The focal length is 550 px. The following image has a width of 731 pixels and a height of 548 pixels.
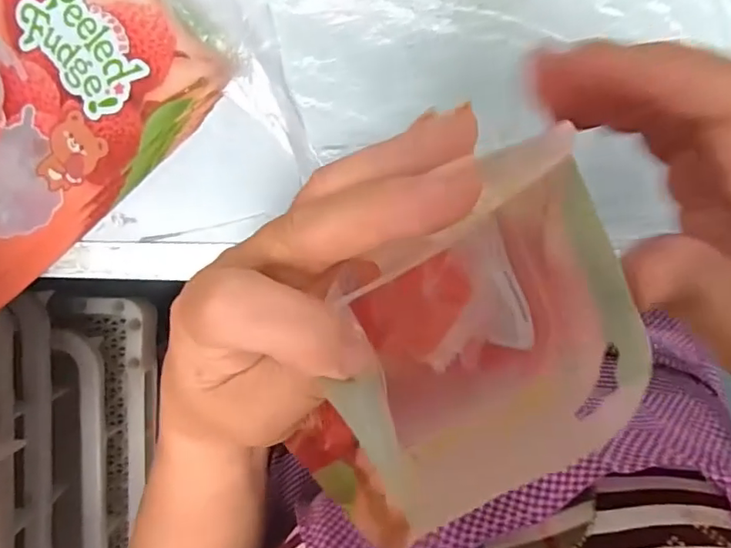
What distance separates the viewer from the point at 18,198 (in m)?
0.35

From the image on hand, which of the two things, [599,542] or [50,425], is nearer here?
[599,542]

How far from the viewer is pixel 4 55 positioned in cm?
35.0

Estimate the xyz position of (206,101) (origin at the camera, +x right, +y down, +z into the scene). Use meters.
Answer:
(-0.103, -0.110, 0.344)

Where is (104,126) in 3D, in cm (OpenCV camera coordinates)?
(-17.3, -9.7, 34.6)

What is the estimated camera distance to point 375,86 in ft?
1.14

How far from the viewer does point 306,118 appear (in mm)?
349

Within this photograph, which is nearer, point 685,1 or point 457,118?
point 457,118

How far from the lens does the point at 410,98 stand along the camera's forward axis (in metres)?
0.35

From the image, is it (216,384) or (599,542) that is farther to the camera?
(599,542)

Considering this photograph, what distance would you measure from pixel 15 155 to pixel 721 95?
388 mm

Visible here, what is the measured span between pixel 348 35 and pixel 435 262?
206 millimetres

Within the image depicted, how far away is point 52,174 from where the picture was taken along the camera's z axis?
352mm

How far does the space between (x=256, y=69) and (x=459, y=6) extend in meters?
0.13

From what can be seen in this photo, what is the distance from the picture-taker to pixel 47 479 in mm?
479

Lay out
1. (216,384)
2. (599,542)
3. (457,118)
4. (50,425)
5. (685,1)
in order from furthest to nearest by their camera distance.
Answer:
1. (50,425)
2. (685,1)
3. (599,542)
4. (216,384)
5. (457,118)

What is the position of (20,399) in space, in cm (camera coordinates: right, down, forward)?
(-31.4, 11.4, 46.3)

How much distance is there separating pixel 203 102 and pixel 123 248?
0.11 metres

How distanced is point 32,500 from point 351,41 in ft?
1.58

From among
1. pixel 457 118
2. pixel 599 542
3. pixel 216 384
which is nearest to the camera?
pixel 457 118

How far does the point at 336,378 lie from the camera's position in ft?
0.45

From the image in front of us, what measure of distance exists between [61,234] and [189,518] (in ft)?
0.69

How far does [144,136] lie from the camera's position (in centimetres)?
34.0
